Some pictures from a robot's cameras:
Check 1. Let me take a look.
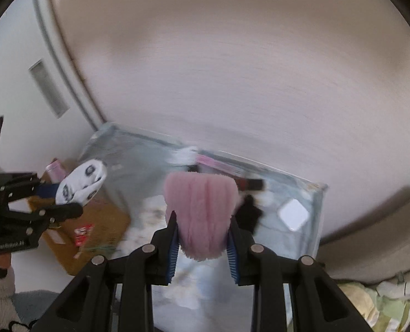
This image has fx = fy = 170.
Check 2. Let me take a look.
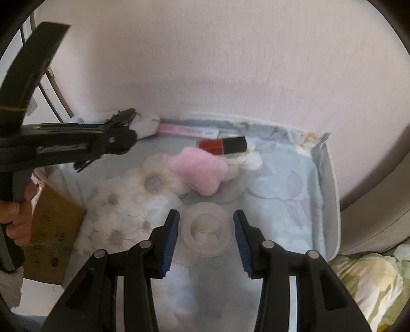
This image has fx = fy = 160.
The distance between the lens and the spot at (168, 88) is 247 mm.
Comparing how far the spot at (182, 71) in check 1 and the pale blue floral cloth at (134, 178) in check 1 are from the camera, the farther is the pale blue floral cloth at (134, 178) in check 1.
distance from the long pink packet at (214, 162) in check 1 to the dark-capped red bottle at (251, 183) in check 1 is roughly 98 mm
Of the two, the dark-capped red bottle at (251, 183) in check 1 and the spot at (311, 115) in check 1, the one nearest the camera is the spot at (311, 115) in check 1.
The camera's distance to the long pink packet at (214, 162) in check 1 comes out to 390 mm.
